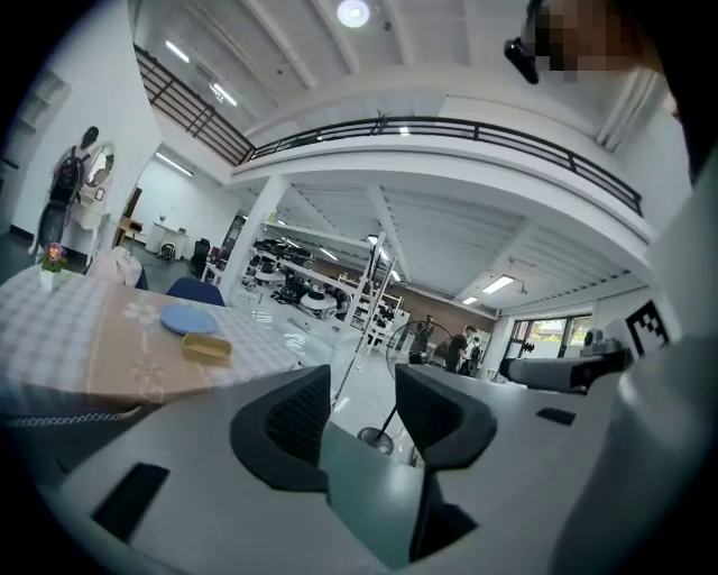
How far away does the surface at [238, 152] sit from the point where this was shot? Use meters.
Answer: 3.162
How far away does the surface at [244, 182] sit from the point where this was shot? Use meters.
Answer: 2.882
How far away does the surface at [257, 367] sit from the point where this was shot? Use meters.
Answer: 0.523
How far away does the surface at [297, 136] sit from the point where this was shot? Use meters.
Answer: 2.824
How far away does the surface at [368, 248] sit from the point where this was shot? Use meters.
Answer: 1.474
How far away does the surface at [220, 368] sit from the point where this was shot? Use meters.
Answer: 0.412
